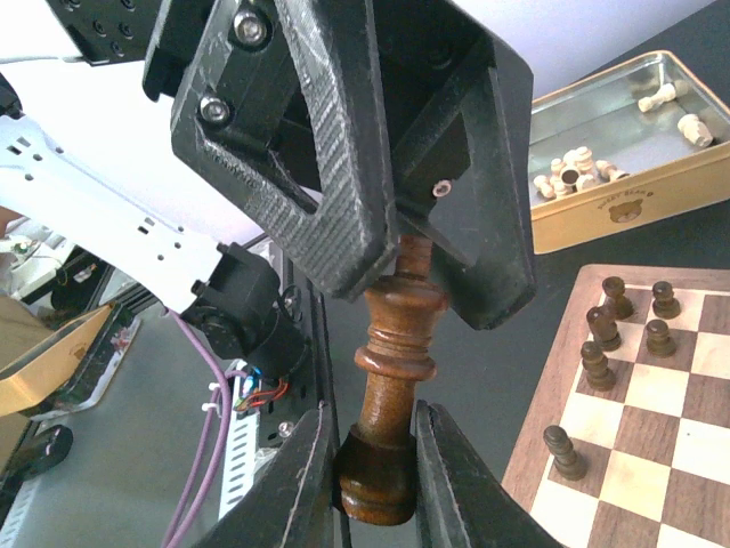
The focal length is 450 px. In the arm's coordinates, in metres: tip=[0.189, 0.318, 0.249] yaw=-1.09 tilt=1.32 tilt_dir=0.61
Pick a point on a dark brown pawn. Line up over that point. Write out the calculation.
Dark brown pawn: pixel (572, 467)
Where the gripper would land: (373, 430)
Gap right in the picture ~ 0.024 m
Gap up in the picture ~ 0.071 m, ignoring height (the point only appears below the landing spot because of the viewpoint)
Picture right, in the arm's axes = (cos(yaw), sin(yaw)) = (cos(-1.09), sin(-1.09)) = (0.462, -0.887)
Picture up, in the arm's axes = (-sin(yaw), cos(yaw)) = (0.887, 0.462)
Move = gap right * picture right + gap up * picture up = 0.024 * (0.462, -0.887) + 0.071 * (0.887, 0.462) = (0.074, 0.012) m
New position = tip + move = (0.189, 0.318) + (0.074, 0.012) = (0.263, 0.330) m
Distance to move = sqrt(0.074**2 + 0.012**2) = 0.075 m
Lined up before moving (within 0.02 m)? 0.075 >= 0.02, so no
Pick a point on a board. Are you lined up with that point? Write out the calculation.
Board: pixel (653, 436)
Where the gripper would land: (373, 430)
Gap right in the picture ~ 0.073 m
Gap up in the picture ~ 0.083 m
Picture right, in the arm's axes = (cos(yaw), sin(yaw)) = (cos(-1.09), sin(-1.09)) = (0.462, -0.887)
Picture up, in the arm's axes = (-sin(yaw), cos(yaw)) = (0.887, 0.462)
Move = gap right * picture right + gap up * picture up = 0.073 * (0.462, -0.887) + 0.083 * (0.887, 0.462) = (0.107, -0.026) m
New position = tip + move = (0.189, 0.318) + (0.107, -0.026) = (0.296, 0.292) m
Distance to move = sqrt(0.107**2 + (-0.026)**2) = 0.110 m
Lined up (within 0.02 m)? 0.110 >= 0.02, so no
